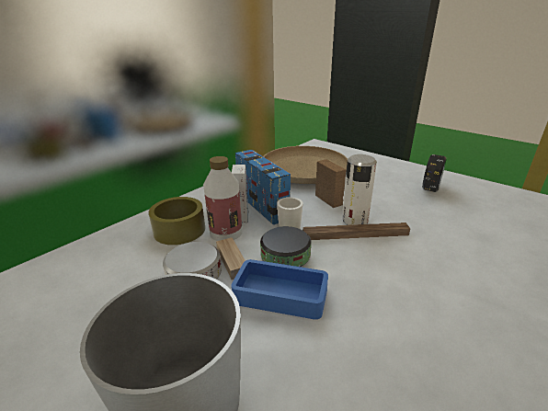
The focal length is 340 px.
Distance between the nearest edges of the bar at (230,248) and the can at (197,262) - 0.006 metres
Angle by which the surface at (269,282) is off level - 1 degree
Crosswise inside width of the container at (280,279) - 0.055 metres
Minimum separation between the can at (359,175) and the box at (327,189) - 0.038 metres
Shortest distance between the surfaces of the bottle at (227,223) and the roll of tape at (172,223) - 0.012 metres
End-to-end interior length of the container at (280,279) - 0.117 metres
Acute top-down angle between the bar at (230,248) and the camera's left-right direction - 67 degrees
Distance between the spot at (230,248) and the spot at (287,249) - 0.100 metres
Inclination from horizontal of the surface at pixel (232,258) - 1 degree
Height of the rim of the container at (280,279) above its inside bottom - 0.024 metres
